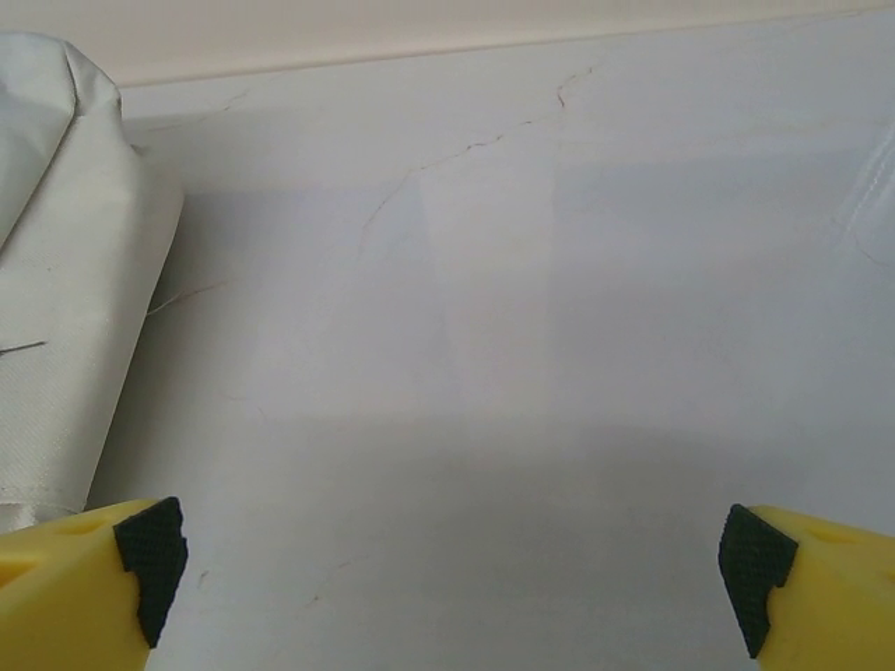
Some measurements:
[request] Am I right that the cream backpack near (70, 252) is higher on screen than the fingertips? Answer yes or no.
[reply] Yes.
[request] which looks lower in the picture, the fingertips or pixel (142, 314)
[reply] The fingertips.
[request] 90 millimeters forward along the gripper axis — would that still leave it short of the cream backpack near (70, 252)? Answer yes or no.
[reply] Yes.
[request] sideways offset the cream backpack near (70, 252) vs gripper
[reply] Left: 5.5 inches.
